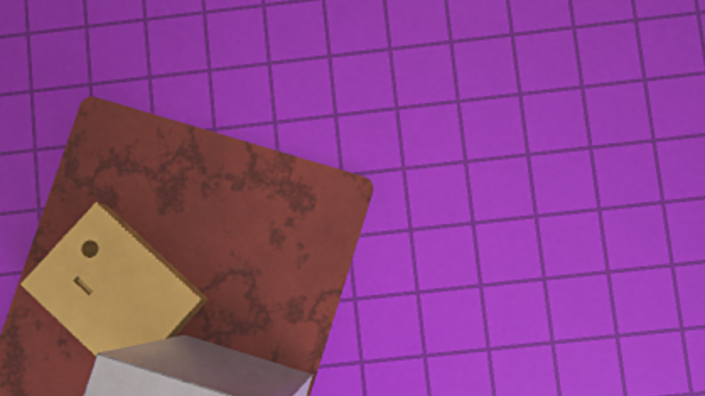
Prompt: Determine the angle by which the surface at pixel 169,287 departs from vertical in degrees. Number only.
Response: 89

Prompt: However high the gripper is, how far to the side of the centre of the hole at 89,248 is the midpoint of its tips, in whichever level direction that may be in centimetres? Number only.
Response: 20.9

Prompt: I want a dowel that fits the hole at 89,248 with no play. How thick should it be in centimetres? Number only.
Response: 1.2

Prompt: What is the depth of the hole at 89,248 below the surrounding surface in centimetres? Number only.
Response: 1.3

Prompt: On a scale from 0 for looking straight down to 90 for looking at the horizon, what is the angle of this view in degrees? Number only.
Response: 10

